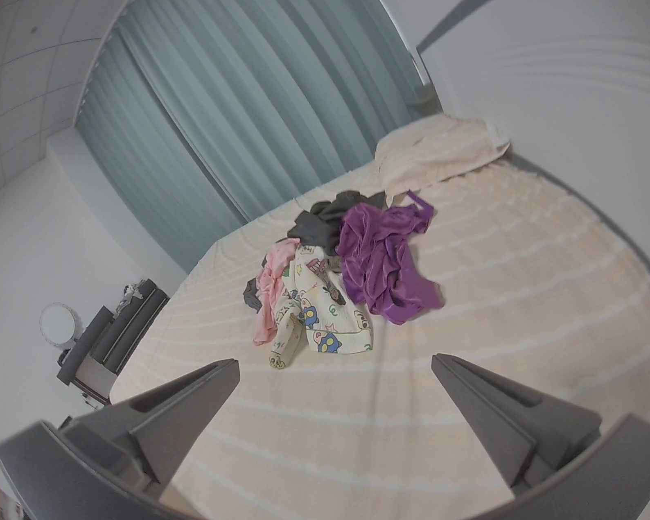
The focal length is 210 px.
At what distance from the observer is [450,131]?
554 mm

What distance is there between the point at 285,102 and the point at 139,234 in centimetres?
248.8

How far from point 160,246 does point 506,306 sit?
132.15 inches

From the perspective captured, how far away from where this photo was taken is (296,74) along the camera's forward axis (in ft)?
3.523

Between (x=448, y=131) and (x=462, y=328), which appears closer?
(x=462, y=328)

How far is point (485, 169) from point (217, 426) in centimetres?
91.6

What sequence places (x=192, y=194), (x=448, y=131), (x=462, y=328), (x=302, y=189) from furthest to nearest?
(x=192, y=194)
(x=302, y=189)
(x=448, y=131)
(x=462, y=328)

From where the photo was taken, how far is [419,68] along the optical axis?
92.5cm

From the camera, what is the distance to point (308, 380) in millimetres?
336

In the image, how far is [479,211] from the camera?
0.403m

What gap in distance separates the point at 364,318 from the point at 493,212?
361 millimetres

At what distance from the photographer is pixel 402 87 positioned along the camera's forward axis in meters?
1.095

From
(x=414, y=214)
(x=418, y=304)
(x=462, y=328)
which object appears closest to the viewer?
(x=462, y=328)

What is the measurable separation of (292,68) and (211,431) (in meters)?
1.728

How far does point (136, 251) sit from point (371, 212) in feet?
9.968

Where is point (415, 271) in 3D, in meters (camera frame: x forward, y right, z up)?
(0.363, 0.163, -0.022)

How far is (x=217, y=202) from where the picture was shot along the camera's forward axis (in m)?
1.826

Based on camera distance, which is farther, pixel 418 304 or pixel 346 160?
pixel 346 160

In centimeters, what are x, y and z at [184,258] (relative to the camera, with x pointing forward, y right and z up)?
(248.5, -184.4, 1.7)

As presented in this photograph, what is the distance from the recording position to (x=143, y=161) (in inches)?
64.64

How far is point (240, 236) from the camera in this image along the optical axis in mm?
1422

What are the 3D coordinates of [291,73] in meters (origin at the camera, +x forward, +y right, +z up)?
(1.073, -0.224, 1.195)

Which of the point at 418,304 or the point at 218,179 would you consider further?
the point at 218,179
